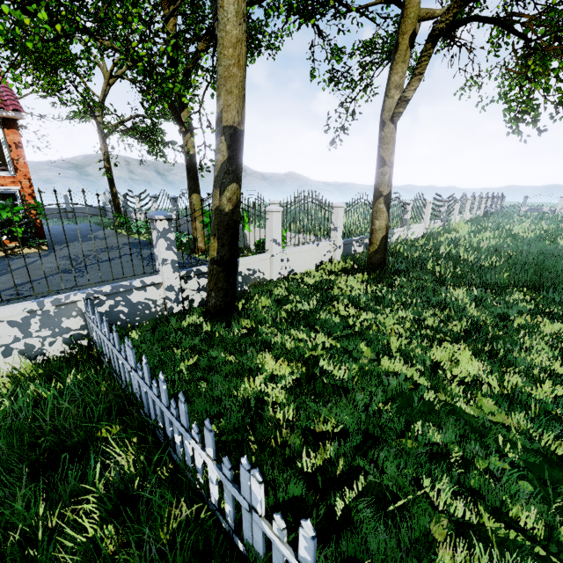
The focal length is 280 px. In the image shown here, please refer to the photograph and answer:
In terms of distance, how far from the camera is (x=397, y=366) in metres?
4.50

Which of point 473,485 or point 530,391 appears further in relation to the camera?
point 530,391

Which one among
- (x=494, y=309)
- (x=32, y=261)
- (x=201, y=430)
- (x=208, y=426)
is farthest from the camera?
(x=32, y=261)

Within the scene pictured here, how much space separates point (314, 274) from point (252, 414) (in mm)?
5811

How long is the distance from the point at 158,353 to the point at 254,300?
8.70 feet

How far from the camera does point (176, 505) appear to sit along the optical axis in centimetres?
252

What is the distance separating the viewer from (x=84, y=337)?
541 cm

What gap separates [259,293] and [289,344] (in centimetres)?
269

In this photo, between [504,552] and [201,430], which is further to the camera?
[201,430]

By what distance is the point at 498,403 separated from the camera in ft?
12.6

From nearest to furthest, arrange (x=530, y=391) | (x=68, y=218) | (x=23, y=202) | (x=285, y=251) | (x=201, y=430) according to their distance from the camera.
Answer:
(x=201, y=430) → (x=530, y=391) → (x=285, y=251) → (x=23, y=202) → (x=68, y=218)

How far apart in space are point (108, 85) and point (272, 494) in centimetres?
2740

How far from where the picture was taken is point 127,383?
13.2ft

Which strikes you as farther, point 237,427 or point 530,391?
point 530,391

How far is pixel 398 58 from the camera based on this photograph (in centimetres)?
712

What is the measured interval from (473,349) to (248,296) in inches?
194

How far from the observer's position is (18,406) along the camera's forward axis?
12.3 ft

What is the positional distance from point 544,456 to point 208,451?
3.84 m

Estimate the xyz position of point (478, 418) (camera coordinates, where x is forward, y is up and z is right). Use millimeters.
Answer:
(3850, -1871, 2689)

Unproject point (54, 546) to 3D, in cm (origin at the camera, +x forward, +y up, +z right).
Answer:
(233, -220, -187)

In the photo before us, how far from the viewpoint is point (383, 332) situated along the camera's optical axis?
215 inches

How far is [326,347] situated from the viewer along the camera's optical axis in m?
5.57

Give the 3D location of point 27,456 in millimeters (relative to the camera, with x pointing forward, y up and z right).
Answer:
(3170, -1966, -2858)
